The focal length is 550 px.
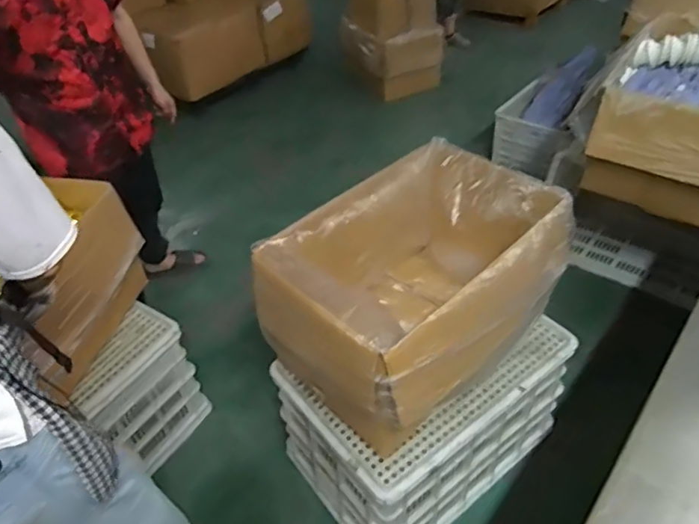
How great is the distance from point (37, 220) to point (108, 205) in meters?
0.726

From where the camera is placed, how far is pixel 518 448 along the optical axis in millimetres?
1678

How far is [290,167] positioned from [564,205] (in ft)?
5.566

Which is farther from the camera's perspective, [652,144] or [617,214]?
[617,214]

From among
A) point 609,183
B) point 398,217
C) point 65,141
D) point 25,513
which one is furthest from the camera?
point 609,183

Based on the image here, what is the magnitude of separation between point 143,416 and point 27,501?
2.886ft

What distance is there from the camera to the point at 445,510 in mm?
1520

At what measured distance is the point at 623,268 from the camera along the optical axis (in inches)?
91.45

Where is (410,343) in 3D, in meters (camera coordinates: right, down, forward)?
(0.112, 0.150, 1.026)

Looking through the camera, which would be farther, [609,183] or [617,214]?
[617,214]

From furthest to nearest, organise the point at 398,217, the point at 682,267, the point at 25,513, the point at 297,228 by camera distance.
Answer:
the point at 682,267
the point at 398,217
the point at 297,228
the point at 25,513

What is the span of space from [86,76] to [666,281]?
90.69 inches

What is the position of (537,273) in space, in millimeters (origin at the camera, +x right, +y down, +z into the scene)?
(411, 26, 1233)

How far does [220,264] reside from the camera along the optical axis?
7.996 ft

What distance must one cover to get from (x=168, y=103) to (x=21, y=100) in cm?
50.5

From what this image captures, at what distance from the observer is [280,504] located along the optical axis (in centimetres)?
158.3

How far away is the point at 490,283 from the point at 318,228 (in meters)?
0.400

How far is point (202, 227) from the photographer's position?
265.0cm

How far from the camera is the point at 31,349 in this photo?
46.46 inches

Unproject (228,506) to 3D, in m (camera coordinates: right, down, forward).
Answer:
(-0.354, 0.713, 1.612)

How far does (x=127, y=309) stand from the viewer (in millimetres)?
1630

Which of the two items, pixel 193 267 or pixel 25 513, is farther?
pixel 193 267

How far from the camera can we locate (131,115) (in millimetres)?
1725
